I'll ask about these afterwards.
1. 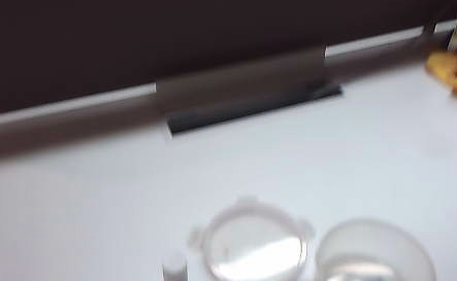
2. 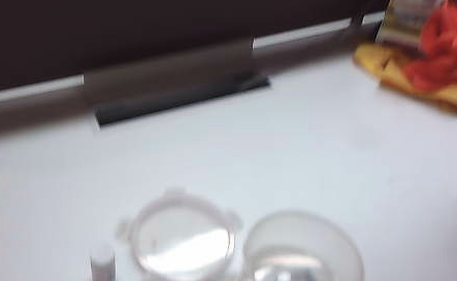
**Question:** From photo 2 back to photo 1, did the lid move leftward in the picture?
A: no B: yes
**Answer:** A

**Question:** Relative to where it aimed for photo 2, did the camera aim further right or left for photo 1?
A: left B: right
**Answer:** A

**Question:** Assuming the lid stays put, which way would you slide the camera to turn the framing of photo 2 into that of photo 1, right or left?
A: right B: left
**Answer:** B

